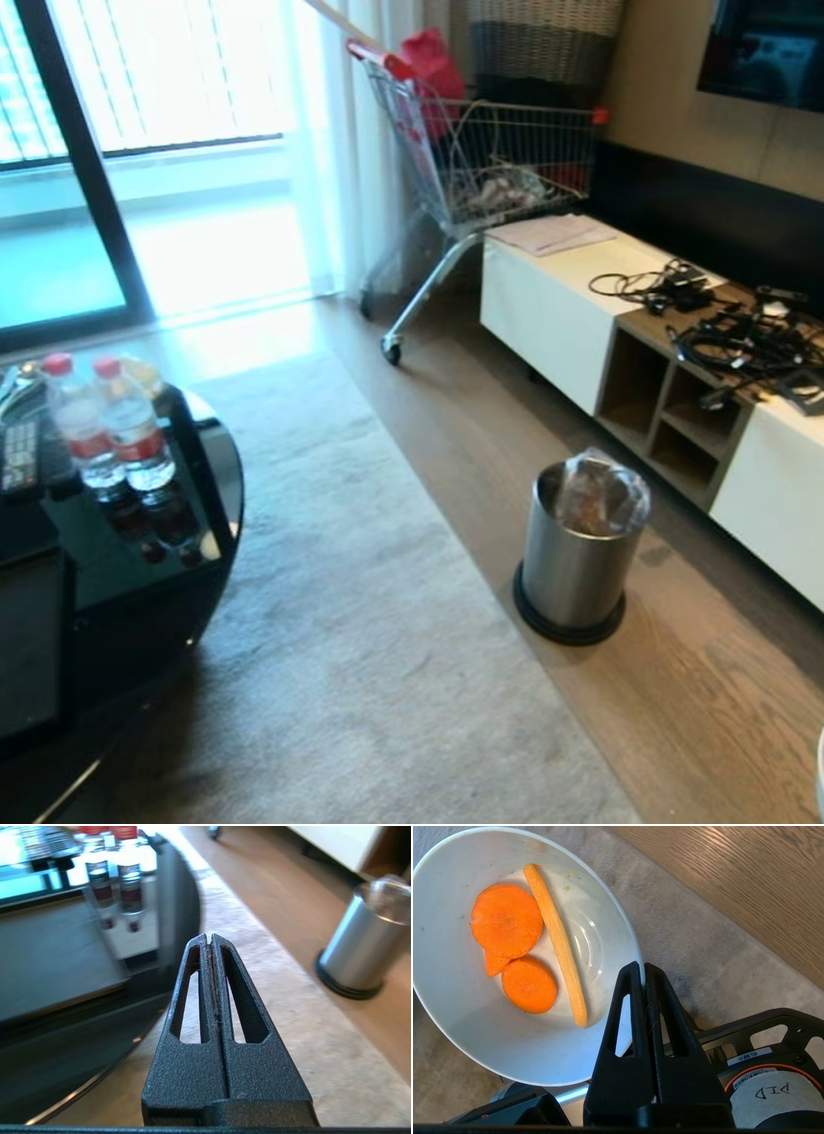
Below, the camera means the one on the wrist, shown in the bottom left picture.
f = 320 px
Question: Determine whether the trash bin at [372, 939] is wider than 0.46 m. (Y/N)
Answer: N

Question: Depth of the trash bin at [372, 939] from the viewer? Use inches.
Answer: approximately 34.8 in

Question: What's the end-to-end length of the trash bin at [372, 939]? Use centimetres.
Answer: approximately 37.4 cm

